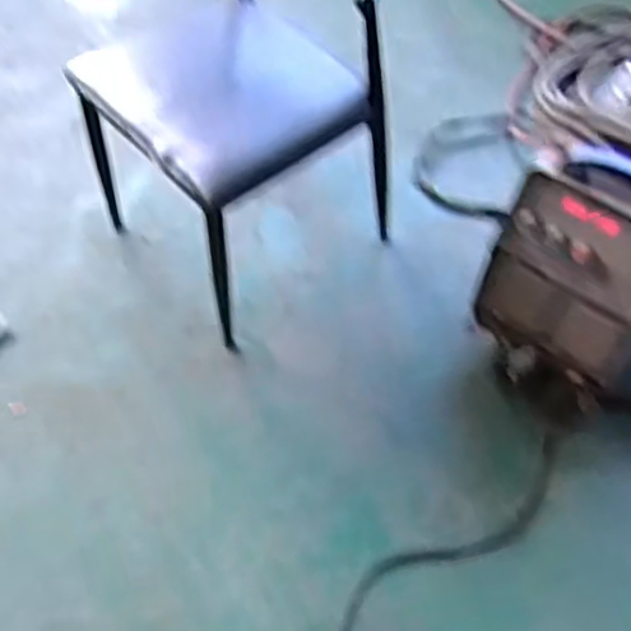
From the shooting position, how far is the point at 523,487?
1.572 meters

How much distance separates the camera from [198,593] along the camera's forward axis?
1.443 metres

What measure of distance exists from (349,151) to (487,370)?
59.3cm

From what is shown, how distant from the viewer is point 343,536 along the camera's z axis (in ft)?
5.136

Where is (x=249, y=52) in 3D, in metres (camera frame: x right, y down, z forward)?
(-0.130, -0.508, 1.694)

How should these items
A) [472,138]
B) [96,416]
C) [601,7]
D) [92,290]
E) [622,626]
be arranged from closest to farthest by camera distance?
[622,626], [96,416], [92,290], [472,138], [601,7]

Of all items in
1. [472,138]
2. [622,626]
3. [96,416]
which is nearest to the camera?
[622,626]

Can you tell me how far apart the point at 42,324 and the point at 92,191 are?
14.87 inches

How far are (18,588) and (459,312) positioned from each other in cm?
99.3

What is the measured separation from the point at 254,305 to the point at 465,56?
1.033 metres

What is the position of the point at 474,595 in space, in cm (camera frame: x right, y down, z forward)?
(26.8, 47.5, 148.6)

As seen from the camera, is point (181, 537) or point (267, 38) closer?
point (181, 537)

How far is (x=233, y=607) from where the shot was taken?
1.431m

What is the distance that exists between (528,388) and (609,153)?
488mm

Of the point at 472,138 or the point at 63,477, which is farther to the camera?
the point at 472,138

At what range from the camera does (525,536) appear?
1530 mm

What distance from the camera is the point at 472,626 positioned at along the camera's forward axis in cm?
146.3

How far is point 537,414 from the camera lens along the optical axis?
1667mm

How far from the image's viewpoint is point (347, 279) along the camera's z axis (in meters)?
1.871

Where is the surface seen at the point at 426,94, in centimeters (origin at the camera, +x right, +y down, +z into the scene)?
(27.2, -54.5, 220.7)

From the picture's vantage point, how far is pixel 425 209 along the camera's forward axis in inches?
77.02

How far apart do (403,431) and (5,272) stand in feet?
3.132
